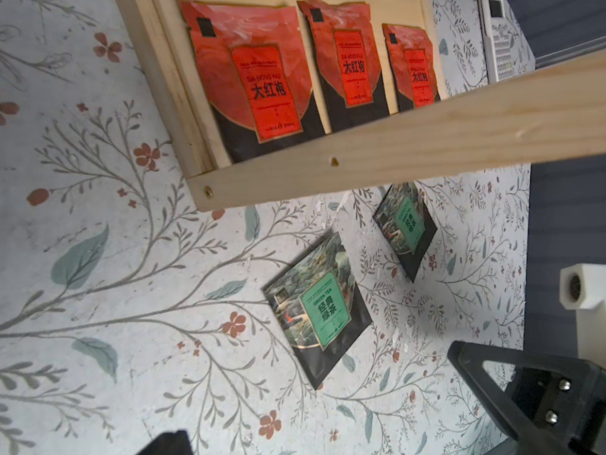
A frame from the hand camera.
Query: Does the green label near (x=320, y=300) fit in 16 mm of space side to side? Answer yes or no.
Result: no
